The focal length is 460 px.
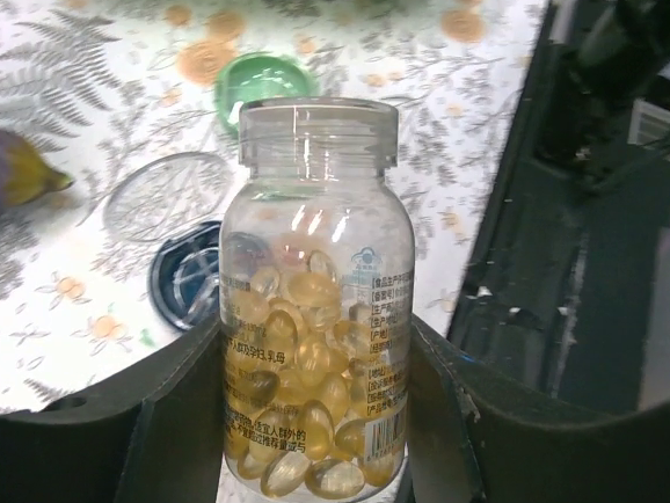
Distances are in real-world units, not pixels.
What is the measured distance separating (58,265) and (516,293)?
0.300m

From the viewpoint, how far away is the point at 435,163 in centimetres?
34.3

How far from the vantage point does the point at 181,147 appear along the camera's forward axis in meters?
0.320

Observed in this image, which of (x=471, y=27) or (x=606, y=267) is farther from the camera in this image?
(x=471, y=27)

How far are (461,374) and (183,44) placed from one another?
354 mm

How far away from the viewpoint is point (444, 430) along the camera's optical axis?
86mm

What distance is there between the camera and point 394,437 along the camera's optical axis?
11.1cm

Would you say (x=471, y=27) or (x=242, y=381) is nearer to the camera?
(x=242, y=381)

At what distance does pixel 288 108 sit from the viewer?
0.096 metres

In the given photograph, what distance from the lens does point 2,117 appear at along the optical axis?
310mm

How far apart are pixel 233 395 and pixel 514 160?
31.2 cm

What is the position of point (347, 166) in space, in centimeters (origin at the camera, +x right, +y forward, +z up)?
(0.3, 10.0, 1.8)

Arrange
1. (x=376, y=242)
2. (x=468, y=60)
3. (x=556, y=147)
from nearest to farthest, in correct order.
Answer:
(x=376, y=242)
(x=556, y=147)
(x=468, y=60)

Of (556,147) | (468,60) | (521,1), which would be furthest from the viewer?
(521,1)

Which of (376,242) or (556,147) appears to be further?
(556,147)

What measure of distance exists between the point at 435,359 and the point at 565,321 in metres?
0.250

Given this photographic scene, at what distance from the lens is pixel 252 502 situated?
24.1cm

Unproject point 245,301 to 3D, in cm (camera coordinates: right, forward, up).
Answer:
(-2.1, 10.4, -1.2)

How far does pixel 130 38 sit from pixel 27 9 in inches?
3.30

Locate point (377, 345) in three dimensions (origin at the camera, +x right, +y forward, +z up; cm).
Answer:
(1.0, 10.3, -2.2)

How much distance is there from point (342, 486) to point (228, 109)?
0.915 feet

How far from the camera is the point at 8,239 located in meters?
0.278

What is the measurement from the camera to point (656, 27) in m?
0.305
